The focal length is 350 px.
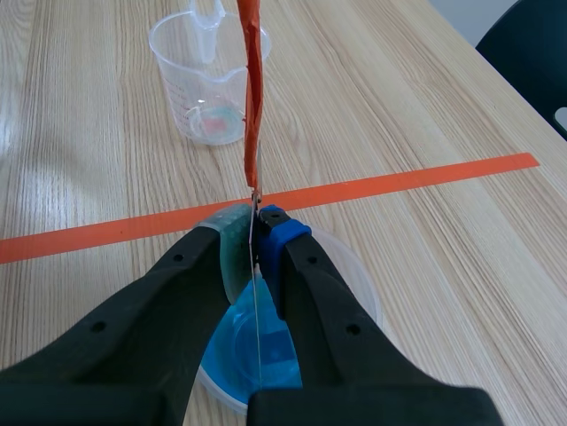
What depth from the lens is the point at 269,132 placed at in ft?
1.121

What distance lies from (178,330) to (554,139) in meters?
0.465

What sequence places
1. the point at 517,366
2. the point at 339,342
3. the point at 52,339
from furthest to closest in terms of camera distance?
the point at 517,366
the point at 52,339
the point at 339,342

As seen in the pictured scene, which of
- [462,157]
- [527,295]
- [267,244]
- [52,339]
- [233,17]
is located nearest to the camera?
[267,244]

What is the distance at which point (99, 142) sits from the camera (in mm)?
309

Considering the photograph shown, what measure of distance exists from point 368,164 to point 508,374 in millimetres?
201

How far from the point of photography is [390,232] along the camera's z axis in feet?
0.964

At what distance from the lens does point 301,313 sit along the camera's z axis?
8.5cm

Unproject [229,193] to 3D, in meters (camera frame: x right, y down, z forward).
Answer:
(-0.051, -0.015, 0.296)

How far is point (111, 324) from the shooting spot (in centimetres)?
6.6

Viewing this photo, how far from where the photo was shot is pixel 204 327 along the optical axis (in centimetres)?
9.6

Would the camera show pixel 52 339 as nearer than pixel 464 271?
Yes

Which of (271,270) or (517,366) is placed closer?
(271,270)

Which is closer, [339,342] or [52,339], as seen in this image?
[339,342]

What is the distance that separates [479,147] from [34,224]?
418 millimetres

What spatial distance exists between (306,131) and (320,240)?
123 millimetres

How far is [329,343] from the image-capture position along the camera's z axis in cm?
6.3

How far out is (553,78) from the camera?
0.529 metres

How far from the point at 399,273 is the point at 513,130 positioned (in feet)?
0.817

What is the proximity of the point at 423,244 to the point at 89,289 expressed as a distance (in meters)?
0.259

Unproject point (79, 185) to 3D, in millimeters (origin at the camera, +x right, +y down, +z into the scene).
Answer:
(-173, -21, 282)

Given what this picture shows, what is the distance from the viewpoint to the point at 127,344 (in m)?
0.064

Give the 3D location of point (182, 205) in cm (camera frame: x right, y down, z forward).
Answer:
(-8.7, -0.5, 28.4)
